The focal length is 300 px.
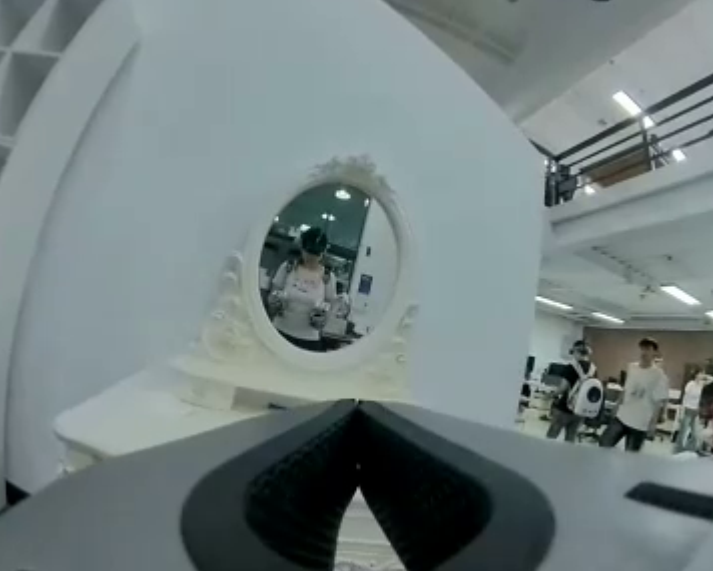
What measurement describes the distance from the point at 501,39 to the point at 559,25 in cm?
101.8

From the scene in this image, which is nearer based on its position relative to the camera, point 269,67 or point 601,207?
point 269,67

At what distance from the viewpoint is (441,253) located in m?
1.084

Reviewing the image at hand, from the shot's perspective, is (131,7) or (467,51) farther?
(467,51)

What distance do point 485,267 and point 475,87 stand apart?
2.906 ft

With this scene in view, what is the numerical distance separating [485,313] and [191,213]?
1.114 metres

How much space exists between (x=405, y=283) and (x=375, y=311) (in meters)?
0.140

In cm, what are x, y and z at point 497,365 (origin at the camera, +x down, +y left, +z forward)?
(32.9, -56.3, 114.6)

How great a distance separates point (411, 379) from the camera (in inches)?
40.06

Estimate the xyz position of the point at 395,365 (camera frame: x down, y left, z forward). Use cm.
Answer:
(26.6, -12.8, 98.7)

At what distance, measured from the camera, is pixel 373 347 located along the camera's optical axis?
97.4 cm

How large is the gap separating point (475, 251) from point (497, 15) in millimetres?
5168

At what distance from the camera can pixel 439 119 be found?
1134 millimetres

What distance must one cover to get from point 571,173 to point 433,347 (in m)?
4.743

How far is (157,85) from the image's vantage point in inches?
33.51

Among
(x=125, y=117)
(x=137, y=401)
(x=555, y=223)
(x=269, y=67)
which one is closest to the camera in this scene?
(x=137, y=401)

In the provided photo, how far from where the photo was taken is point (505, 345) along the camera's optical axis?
3.819 feet

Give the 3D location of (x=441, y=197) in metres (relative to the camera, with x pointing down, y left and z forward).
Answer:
(-0.335, -0.327, 1.103)

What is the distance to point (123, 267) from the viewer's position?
2.690 ft

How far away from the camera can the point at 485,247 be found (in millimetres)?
1152

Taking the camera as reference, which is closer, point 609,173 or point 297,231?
point 297,231

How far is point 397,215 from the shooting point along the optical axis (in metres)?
1.014

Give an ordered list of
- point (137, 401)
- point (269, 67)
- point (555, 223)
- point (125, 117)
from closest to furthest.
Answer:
point (137, 401) < point (125, 117) < point (269, 67) < point (555, 223)
